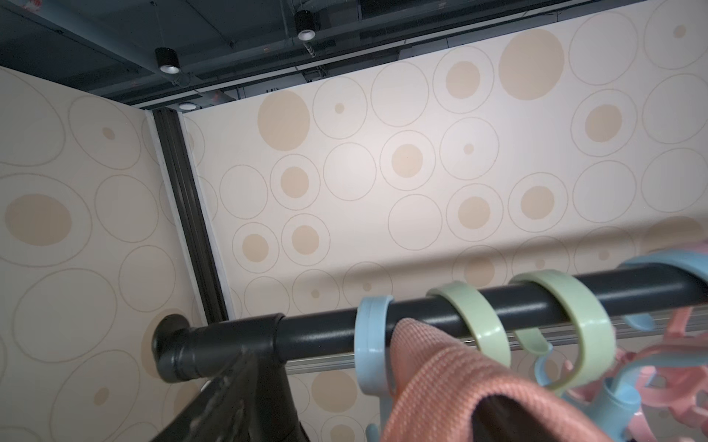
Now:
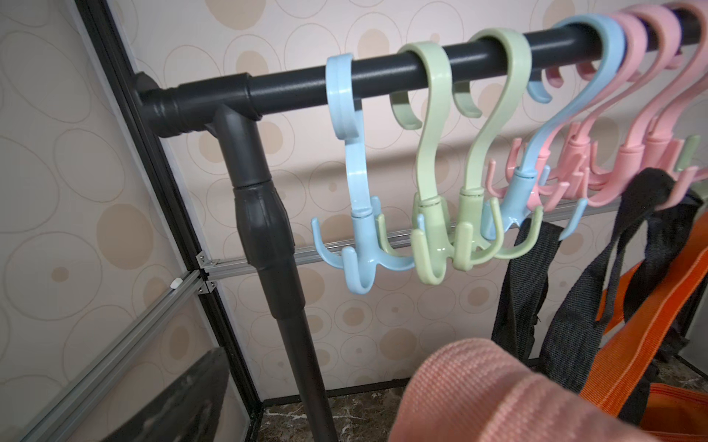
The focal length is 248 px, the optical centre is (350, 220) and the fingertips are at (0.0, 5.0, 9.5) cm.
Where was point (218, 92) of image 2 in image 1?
[241, 339]
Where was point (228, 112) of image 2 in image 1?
[249, 360]
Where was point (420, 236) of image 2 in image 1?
out of view
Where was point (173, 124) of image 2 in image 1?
[185, 373]
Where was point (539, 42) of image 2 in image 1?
[609, 288]
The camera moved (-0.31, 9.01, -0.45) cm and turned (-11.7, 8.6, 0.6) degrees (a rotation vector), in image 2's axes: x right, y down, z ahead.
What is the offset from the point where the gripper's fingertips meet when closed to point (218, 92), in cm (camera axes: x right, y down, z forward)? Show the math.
Match in image 1: (241, 339)
Lens distortion: small
Without the rotation = (241, 339) rotated by (11.7, -8.6, -0.6) degrees = (205, 289)
Disparity in y = 289 - 92 = 197 px
Pixels from centre = 289 - 220 = 69 px
Depth = (focal length · move down - pixels from centre · move ahead) / disparity = (248 · 9.01 - 69 · (-0.45)) / 197 = (2234.48 - (-31.05)) / 197 = 2265.53 / 197 = 11.5 cm
Right of the camera ≈ -6.2 cm
Down from the camera ≈ -5.6 cm
From the fingertips = (right, down, depth) - fingertips = (-6.2, -5.6, 11.5) - (0.0, 5.0, 9.5) = (-6.2, -10.6, 2.0) cm
Is that point where the fingertips would close? no
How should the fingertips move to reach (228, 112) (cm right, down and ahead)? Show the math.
Match in image 1: (249, 360)
Lens distortion: small
Without the rotation = (249, 360) rotated by (11.7, -8.6, -0.6) degrees = (215, 308)
Disparity in y = 308 - 112 = 196 px
Pixels from centre = 308 - 220 = 88 px
Depth = (focal length · move down - pixels from centre · move ahead) / disparity = (248 · 9.01 - 88 · (-0.45)) / 196 = (2234.48 - (-39.6)) / 196 = 2274.08 / 196 = 11.6 cm
Right of the camera ≈ -5.7 cm
Down from the camera ≈ -4.7 cm
From the fingertips = (right, down, depth) - fingertips = (-5.7, -4.7, 11.6) - (0.0, 5.0, 9.5) = (-5.7, -9.7, 2.1) cm
Is that point where the fingertips would close? no
